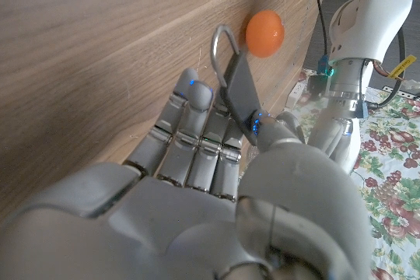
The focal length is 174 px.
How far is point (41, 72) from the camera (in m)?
0.133
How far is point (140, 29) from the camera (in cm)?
18.0
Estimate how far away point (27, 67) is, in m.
0.126
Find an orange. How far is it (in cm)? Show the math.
Position in the image: (264, 33)
Endpoints: (245, 33), (284, 33)
Span in the image = 284 − 245 = 39 px
Physical span ≈ 6.9 cm
Distance from the camera = focal length × physical span / span in the image = 174 × 6.9 / 39 = 30.8 cm
